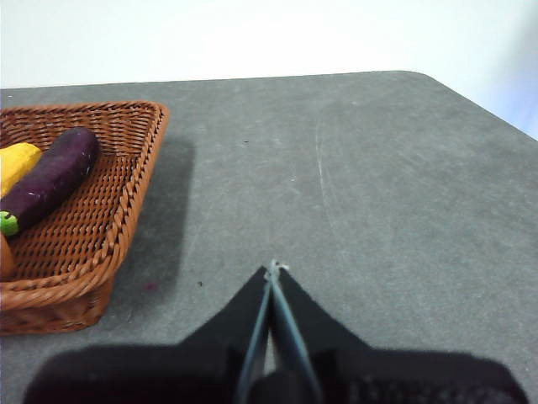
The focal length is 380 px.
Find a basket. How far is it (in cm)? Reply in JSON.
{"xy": [70, 256], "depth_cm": 29.6}
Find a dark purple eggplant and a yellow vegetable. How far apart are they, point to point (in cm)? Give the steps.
Dark purple eggplant: pixel (64, 166), depth ≈ 34.4 cm
Yellow vegetable: pixel (19, 157), depth ≈ 35.0 cm
Offset across the image ≈ 4.6 cm
Depth offset = 35.0 − 34.4 = 0.6 cm
Straight-line distance = √(offset across the image² + depth offset²) = √(4.6² + 0.6²) = 4.6 cm
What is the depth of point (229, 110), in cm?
58.0
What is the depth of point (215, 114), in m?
0.566
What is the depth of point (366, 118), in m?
0.558
